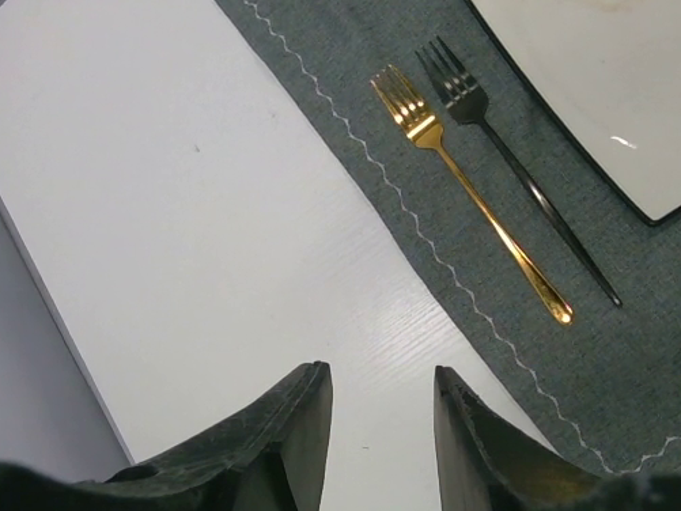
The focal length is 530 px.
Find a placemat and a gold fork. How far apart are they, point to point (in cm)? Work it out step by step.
Placemat: at (666, 381), depth: about 33.1 cm
Gold fork: at (407, 105), depth: about 37.2 cm
Difference in the image plane: about 24.9 cm
Depth difference = 37.2 - 33.1 = 4.1 cm
Straight-line distance = sqrt(difference in the image plane^2 + depth difference^2) = sqrt(24.9^2 + 4.1^2) = 25.2 cm
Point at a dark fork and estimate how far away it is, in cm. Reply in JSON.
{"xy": [464, 98], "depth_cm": 36.3}
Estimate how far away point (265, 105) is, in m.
0.412
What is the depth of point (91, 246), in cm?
46.3
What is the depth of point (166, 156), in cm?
43.9
